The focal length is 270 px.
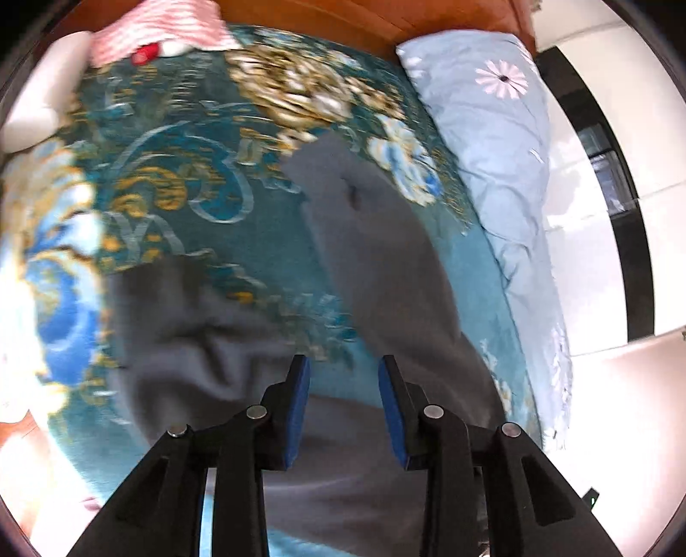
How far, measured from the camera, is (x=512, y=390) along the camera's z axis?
44.5 cm

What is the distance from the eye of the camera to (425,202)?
1.285 feet

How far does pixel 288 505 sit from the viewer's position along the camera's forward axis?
0.142 m

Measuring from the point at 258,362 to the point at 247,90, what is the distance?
0.277 m

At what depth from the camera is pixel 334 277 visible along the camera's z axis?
23.4 centimetres

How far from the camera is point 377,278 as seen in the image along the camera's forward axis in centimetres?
25.2

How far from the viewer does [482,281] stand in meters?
0.446

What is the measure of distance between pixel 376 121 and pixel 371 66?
8.73 inches

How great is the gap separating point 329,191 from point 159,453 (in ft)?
0.806

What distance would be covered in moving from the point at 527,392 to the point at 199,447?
0.734 meters

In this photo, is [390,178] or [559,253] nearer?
[390,178]

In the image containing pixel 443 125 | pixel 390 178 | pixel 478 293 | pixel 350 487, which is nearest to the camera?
pixel 350 487

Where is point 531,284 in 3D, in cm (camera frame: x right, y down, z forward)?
(43.8, 0.8, 50.4)

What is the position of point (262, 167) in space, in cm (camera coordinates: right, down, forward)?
(-7.2, -10.1, 21.7)

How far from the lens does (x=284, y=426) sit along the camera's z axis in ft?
0.228

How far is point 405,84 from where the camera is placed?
1.714 ft

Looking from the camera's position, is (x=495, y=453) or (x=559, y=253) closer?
(x=495, y=453)

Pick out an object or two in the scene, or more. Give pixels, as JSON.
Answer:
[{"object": "grey garment", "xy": [378, 240]}]
